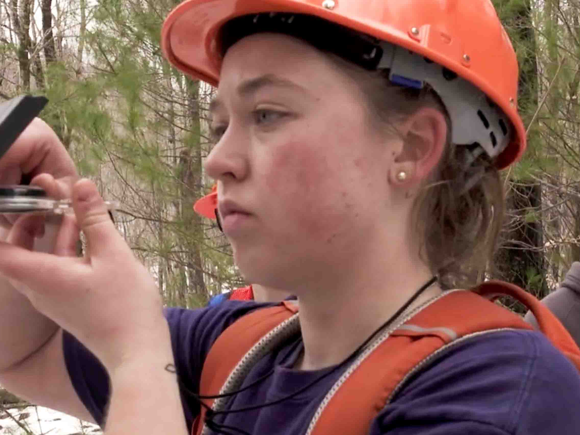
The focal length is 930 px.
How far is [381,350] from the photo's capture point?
38.5 inches

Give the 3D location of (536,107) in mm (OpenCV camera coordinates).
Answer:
(1214, -544, 4518)

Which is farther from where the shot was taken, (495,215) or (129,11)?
(129,11)

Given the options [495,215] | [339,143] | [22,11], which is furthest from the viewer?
[22,11]

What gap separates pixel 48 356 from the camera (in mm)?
1324

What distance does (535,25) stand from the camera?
4.41 m

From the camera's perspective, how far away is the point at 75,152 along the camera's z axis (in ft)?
16.3

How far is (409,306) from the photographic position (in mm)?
1090

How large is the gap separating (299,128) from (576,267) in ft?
5.49

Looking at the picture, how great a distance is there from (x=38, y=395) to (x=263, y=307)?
0.35 metres

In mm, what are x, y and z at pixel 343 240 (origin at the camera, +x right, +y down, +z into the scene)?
(61, 26, 1050)

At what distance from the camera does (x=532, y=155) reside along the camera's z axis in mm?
4472

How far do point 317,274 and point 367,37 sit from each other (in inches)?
10.9

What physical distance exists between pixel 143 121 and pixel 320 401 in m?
4.15

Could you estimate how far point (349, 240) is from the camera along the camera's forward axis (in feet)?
3.46

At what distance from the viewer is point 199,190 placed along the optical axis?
16.9ft

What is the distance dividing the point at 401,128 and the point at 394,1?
0.15 meters

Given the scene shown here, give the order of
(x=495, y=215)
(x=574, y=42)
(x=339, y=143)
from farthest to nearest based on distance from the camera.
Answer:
1. (x=574, y=42)
2. (x=495, y=215)
3. (x=339, y=143)

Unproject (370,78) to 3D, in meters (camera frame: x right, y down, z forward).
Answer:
(0.09, -0.16, 1.06)

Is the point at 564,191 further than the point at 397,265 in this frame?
Yes

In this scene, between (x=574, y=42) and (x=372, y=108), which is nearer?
(x=372, y=108)

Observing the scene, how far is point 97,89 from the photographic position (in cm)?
497

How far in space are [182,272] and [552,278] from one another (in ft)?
8.19
